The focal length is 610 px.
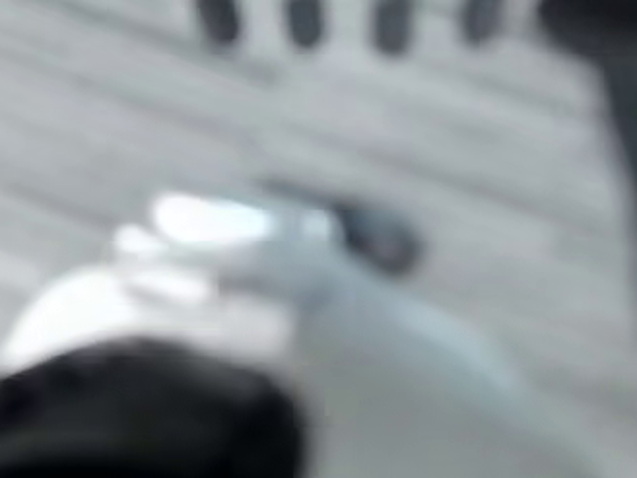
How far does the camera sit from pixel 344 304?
25.0 cm

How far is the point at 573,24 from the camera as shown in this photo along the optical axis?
109 mm

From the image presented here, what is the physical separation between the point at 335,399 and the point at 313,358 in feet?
0.063

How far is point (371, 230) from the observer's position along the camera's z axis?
0.534 meters

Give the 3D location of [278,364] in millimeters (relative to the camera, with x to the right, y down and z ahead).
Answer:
(-13, 42, 203)

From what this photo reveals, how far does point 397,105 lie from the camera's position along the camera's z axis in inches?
20.23

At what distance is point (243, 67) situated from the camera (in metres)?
0.522

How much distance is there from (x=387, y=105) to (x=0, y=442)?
16.53 inches

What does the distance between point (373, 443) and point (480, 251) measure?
0.378 metres

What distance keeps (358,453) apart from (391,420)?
1.8cm

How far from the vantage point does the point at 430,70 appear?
506 mm

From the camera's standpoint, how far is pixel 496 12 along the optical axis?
0.156 meters

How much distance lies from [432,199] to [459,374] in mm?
321

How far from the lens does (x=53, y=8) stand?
0.538 m

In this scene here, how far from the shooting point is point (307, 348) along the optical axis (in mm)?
214

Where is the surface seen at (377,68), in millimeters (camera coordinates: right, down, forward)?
(51, -144, 511)

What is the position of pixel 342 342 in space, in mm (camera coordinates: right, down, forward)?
(9, 38, 220)
